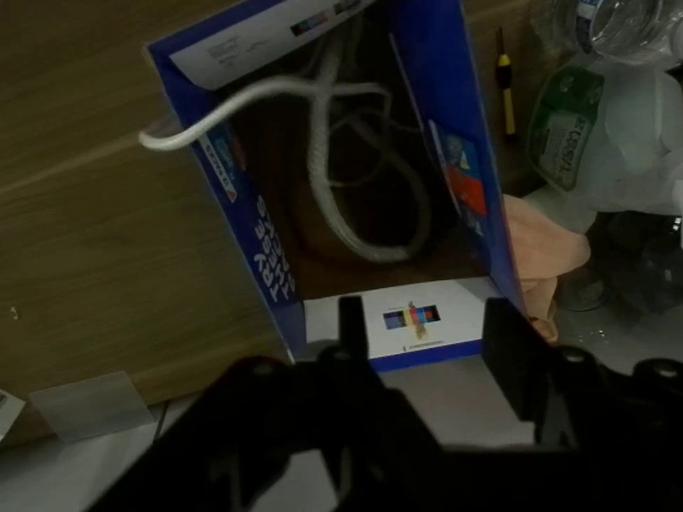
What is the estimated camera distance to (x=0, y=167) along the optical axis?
20.53 inches

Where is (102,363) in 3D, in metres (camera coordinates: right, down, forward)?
(-0.302, 0.136, 0.655)

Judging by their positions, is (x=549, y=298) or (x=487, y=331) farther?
(x=549, y=298)

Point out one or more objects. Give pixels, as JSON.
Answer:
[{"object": "ropes", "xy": [319, 142]}]

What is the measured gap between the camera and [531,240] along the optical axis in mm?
455

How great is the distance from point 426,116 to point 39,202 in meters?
0.41

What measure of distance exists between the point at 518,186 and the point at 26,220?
0.52 metres

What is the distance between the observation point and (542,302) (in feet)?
1.58

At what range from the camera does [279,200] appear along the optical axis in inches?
21.15

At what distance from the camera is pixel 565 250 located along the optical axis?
0.45m

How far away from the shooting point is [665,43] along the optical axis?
35.5 cm

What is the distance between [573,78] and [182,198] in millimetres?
391

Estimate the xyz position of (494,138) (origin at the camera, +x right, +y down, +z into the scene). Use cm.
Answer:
(15.3, -11.8, 52.4)

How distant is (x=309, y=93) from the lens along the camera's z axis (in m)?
0.47

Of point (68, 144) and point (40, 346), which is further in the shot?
point (40, 346)

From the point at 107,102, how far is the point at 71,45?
5.6cm

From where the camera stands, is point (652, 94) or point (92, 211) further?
point (92, 211)

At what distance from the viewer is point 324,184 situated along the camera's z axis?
0.51 metres
